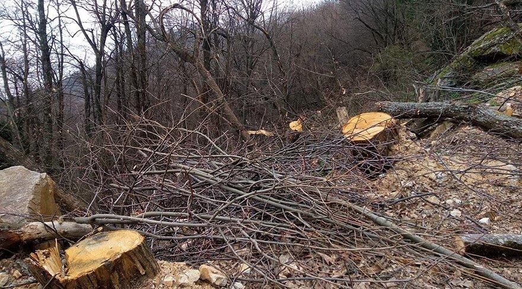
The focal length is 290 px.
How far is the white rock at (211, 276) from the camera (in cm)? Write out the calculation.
Edge pixels: (198, 269), (227, 283)
Real size ≈ 21.7 cm
Size in pixels = √((227 − 198)² + (283 − 269)²) = 32 px
Distance from the camera = focal length × real size ÷ size in pixels = 290 × 21.7 ÷ 32 = 196.7 cm
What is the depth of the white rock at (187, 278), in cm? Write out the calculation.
Edge pixels: (178, 277), (199, 277)
Real size ≈ 14.0 cm
Size in pixels = 199 − 178 = 21 px
Distance from the camera = focal length × real size ÷ size in pixels = 290 × 14.0 ÷ 21 = 193.3 cm
